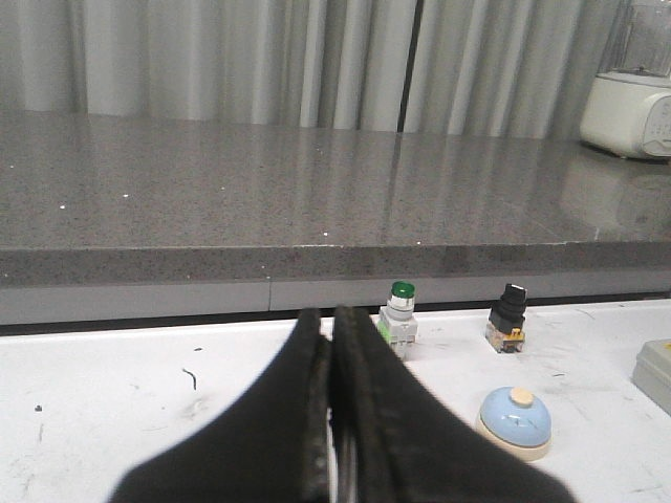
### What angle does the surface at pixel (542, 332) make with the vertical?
90 degrees

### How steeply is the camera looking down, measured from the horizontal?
25 degrees

